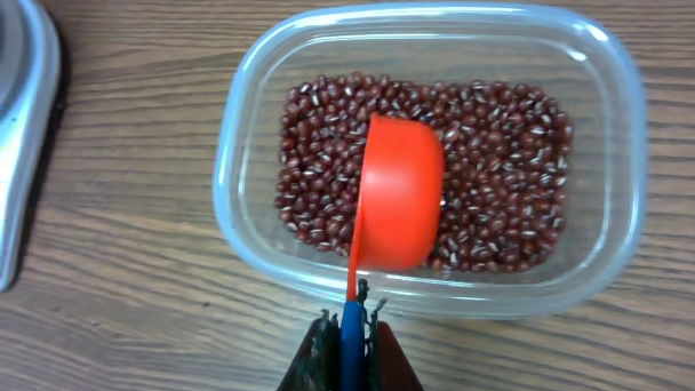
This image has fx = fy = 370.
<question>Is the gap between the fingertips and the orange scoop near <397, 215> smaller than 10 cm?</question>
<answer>yes</answer>
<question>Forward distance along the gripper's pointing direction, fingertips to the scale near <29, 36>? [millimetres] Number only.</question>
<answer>206</answer>
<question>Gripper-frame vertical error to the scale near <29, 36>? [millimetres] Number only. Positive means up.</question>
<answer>71</answer>
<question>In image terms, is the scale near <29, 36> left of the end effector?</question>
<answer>yes</answer>
